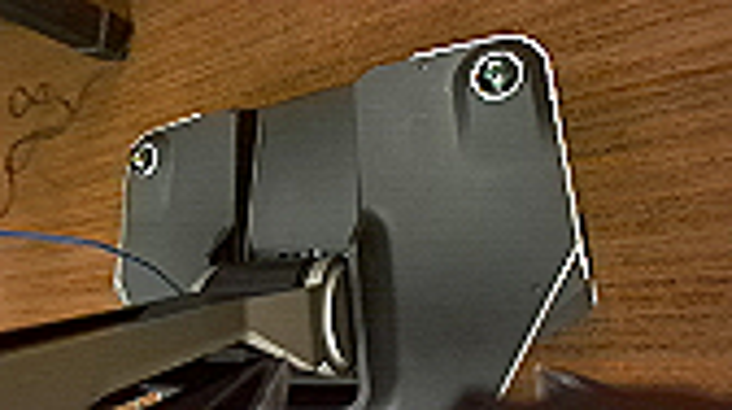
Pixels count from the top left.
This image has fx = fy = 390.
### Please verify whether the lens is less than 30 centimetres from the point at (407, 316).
No

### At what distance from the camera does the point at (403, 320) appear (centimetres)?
44.1 centimetres

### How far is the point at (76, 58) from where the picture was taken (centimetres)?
105.3 centimetres

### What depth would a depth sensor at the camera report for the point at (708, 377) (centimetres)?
41.8 centimetres

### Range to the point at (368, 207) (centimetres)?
47.2 centimetres

